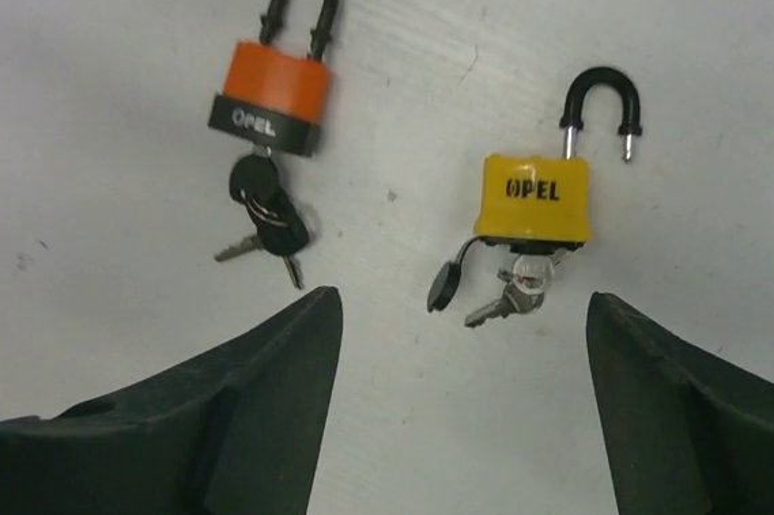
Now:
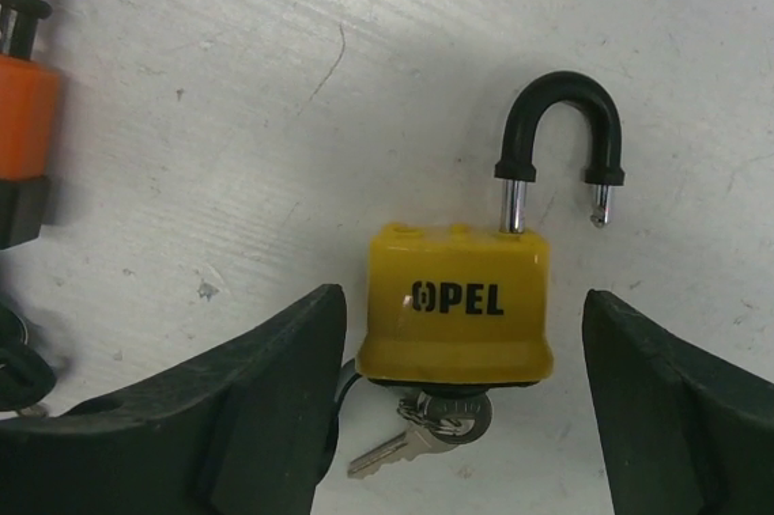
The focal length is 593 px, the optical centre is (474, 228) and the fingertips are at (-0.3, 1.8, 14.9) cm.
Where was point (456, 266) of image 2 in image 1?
[532, 170]
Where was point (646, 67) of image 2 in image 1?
[657, 65]
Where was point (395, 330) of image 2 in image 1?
[495, 207]
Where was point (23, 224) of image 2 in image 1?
[309, 145]
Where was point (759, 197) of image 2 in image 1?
[742, 150]
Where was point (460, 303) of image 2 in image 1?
[533, 192]
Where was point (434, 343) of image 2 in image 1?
[518, 214]
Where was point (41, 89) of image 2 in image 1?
[324, 77]
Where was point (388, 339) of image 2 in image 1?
[491, 212]
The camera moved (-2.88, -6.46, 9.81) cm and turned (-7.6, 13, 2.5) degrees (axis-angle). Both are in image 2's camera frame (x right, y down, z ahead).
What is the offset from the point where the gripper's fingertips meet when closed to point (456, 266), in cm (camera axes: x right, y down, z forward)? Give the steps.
Match in image 1: (532, 170)
Lens distortion: small
With the camera's turn undone = (532, 170) rotated by (7.6, -13, -2.5) degrees = (392, 89)
Disparity in y = 89 - 266 = -177 px
Pixels from centre = 89 - 228 = -139 px
Depth = (focal length × move down - pixels from centre × move ahead) / disparity = (593 × (-6.46) - (-139) × 9.81) / (-177) = (-3830.78 - (-1363.59)) / (-177) = -2467.19 / (-177) = 13.9 cm
Right of the camera = (x - centre x) × depth / focal length = (456 - 474) × 13.9 / 593 = -0.4 cm
Down from the camera = (y - centre y) × depth / focal length = (266 - 228) × 13.9 / 593 = 0.9 cm
Offset = (right, down, depth) - fingertips = (-0.4, 0.9, 13.9) - (-0.3, 1.8, 14.9) = (-0.1, -0.9, -1.0) cm
Would the fingertips close on that exact spot? maybe
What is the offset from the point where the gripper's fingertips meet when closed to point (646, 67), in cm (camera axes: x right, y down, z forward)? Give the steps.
Match in image 1: (657, 65)
Lens distortion: small
With the camera's turn undone = (657, 65) rotated by (7.6, -13, -2.5) degrees = (513, -20)
Disparity in x = 513 - 646 = -133 px
Pixels from centre = 513 - 474 = 39 px
Depth = (focal length × move right - pixels from centre × move ahead) / disparity = (593 × (-2.88) - 39 × 9.81) / (-133) = (-1707.84 - 382.59) / (-133) = -2090.43 / (-133) = 15.7 cm
Right of the camera = (x - centre x) × depth / focal length = (646 - 474) × 15.7 / 593 = 4.6 cm
Down from the camera = (y - centre y) × depth / focal length = (67 - 228) × 15.7 / 593 = -4.3 cm
Offset = (right, down, depth) - fingertips = (4.6, -4.3, 15.7) - (-0.3, 1.8, 14.9) = (4.9, -6.1, 0.8) cm
Would the fingertips close on that exact spot? no
